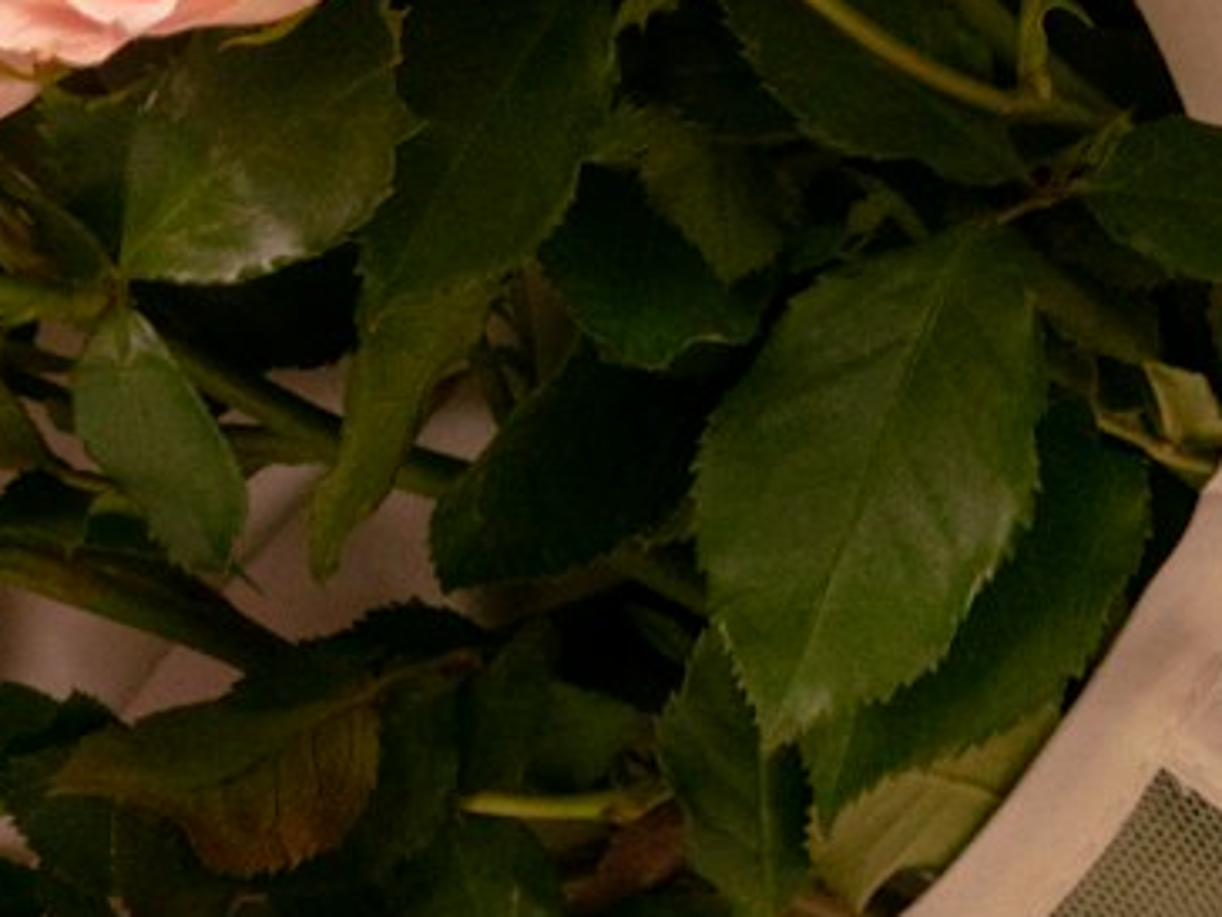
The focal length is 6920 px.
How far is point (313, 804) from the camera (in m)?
0.630
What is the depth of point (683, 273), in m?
0.608
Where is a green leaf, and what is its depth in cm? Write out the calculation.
Position in the image: (874, 468)
Edge pixels: (767, 727), (975, 226)
Span in the image = √((975 − 767)² + (727 − 226)²) = 542 px
Actual span ≈ 4.6 cm
Depth = focal length × actual span ÷ span in the image = 6920 × 4.6 ÷ 542 = 58.7 cm
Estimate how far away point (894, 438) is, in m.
0.595
